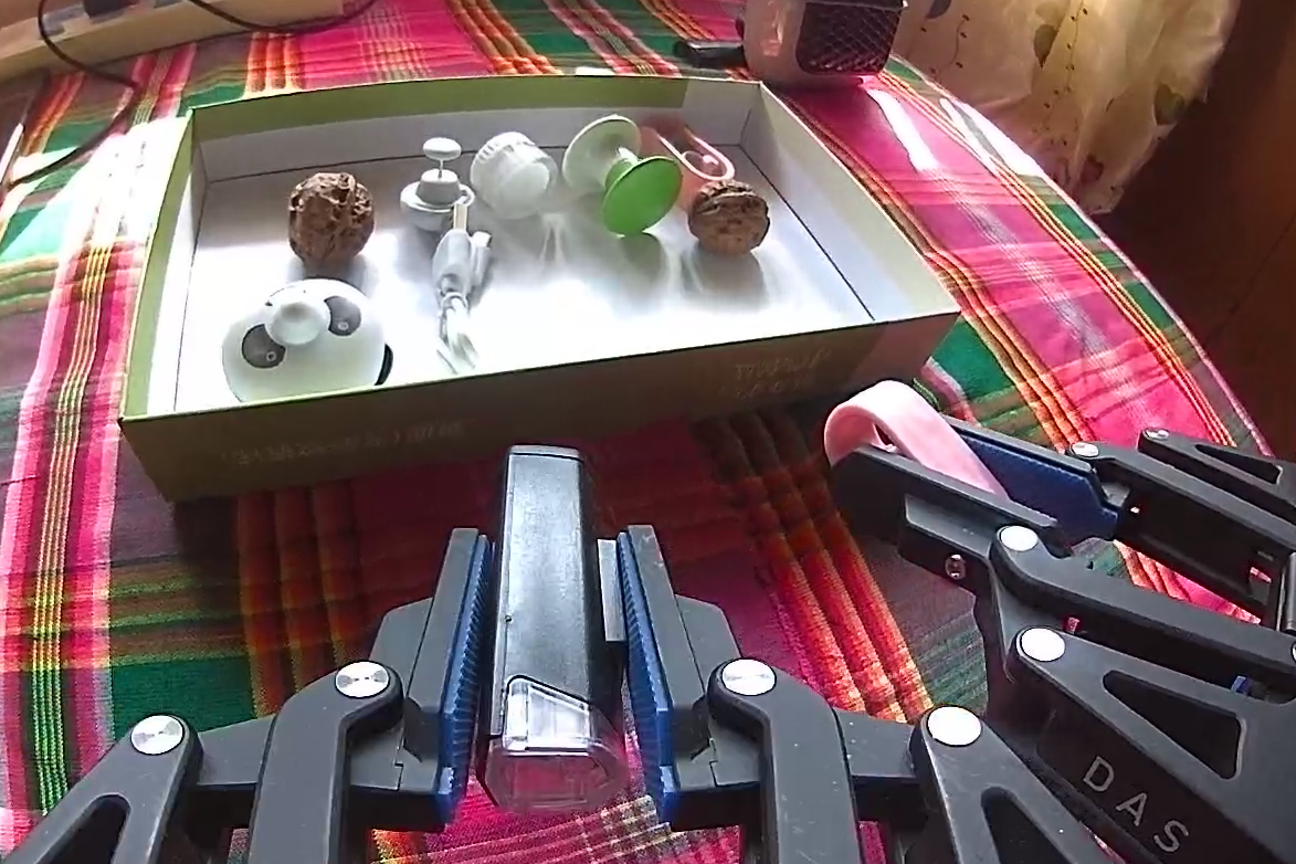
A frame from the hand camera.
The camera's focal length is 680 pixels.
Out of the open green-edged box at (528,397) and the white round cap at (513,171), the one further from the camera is the white round cap.
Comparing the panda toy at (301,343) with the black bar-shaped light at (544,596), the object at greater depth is the panda toy.
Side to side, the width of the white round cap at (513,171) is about 3.1 cm.
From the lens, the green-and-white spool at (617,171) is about 23.0 cm away.
